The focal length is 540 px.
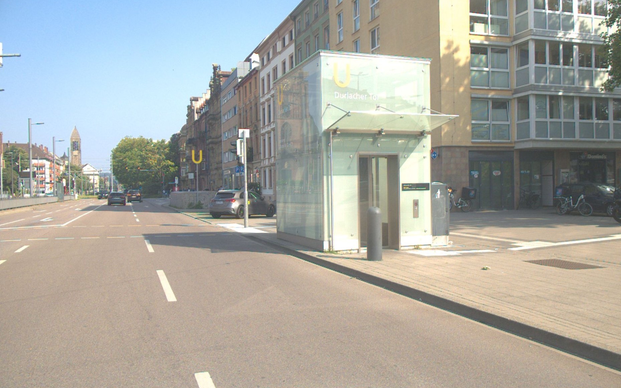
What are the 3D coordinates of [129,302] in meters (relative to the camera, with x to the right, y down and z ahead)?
(-2.57, 1.47, 7.70)

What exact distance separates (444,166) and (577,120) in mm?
7927

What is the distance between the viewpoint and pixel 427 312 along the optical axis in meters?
7.00

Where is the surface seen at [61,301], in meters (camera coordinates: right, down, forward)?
(-3.58, 1.48, 7.82)

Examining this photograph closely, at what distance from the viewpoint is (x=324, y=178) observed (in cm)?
1152

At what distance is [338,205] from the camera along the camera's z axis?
39.1 feet

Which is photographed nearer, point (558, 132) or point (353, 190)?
point (353, 190)

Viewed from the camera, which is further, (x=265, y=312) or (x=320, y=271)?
(x=320, y=271)

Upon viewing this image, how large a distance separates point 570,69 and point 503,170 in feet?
20.3

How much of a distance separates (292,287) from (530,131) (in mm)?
22987

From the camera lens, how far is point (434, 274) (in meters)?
9.11

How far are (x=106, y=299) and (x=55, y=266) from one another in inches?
158

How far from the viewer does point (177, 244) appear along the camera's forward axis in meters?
15.7

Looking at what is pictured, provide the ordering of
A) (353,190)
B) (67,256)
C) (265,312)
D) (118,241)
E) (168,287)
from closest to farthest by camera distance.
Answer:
(265,312)
(168,287)
(353,190)
(67,256)
(118,241)

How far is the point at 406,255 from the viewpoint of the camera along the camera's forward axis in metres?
12.0

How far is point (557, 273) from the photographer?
9.33 m

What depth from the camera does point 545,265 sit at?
34.5 feet

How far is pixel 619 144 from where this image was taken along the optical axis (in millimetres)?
29748

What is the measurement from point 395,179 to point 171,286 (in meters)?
6.00

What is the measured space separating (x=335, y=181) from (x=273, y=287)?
378 cm

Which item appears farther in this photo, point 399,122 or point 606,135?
point 606,135

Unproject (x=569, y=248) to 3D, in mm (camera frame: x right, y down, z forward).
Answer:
(6085, 1216, 12638)

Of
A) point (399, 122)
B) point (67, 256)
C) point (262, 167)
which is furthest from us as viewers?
point (262, 167)
